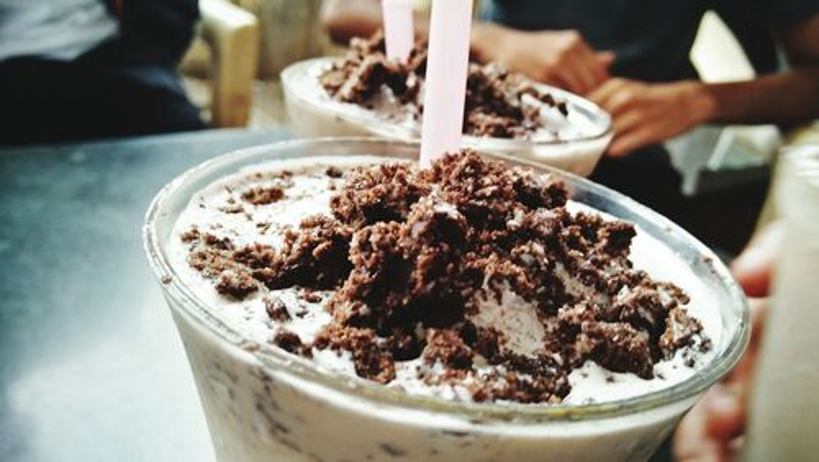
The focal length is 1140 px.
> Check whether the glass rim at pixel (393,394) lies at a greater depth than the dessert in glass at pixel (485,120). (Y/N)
N
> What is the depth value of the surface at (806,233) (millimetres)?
199
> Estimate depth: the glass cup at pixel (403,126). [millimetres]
284
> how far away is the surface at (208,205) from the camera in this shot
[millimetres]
226
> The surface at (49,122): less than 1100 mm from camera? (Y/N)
Y
